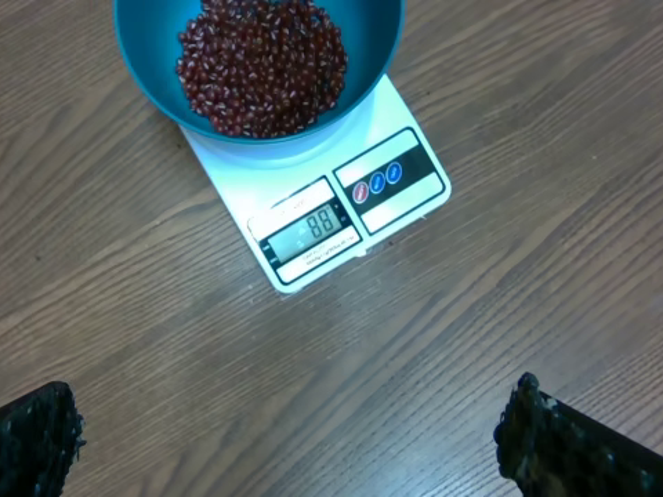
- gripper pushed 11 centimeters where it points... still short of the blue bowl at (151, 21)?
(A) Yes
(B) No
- (A)
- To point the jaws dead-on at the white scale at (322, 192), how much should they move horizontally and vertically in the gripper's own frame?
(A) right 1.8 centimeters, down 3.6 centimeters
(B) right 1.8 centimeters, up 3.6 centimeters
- (A)
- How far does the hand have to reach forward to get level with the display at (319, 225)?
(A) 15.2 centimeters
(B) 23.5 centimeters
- (B)
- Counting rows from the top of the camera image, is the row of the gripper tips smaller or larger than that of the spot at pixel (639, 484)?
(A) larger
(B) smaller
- (B)
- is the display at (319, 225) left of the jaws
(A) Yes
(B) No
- (B)
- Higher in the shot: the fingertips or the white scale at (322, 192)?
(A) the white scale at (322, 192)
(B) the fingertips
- (A)
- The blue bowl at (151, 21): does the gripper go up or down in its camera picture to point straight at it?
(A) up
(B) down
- (A)
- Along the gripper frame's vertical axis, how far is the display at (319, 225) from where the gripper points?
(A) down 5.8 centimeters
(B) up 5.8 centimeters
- (A)
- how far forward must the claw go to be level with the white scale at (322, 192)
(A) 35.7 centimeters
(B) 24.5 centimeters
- (B)
